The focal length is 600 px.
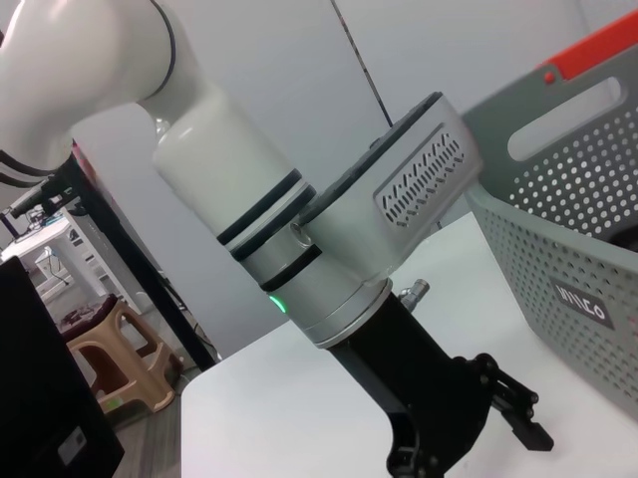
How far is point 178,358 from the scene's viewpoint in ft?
9.164

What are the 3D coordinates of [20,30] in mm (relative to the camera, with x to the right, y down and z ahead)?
(-152, -106, 305)

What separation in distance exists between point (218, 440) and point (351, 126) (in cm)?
46.3

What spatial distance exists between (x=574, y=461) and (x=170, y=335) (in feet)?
9.461

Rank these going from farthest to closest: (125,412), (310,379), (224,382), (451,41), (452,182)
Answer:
1. (125,412)
2. (451,41)
3. (224,382)
4. (310,379)
5. (452,182)

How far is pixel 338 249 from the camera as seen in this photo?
0.327 meters

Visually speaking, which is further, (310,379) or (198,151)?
(310,379)

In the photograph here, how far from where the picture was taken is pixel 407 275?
73.9 centimetres

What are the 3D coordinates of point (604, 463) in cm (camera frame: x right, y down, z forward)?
(17.5, 13.9, 38.2)

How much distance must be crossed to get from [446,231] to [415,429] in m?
0.466

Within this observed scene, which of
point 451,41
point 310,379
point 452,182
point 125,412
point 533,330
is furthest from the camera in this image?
point 125,412

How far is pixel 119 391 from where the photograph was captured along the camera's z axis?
94.94 inches

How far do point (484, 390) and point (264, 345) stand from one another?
1.408 feet

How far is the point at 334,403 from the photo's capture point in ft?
1.912

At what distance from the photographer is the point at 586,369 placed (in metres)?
0.426

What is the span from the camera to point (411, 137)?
1.095 feet

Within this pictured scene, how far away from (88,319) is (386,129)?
187.4cm

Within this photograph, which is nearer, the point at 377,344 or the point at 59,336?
the point at 377,344

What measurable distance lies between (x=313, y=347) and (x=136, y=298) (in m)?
3.140

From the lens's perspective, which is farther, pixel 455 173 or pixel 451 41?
pixel 451 41

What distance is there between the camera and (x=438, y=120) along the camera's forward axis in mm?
344

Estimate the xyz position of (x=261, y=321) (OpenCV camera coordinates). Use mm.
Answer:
(-97, 119, 918)

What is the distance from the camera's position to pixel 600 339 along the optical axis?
0.371 metres
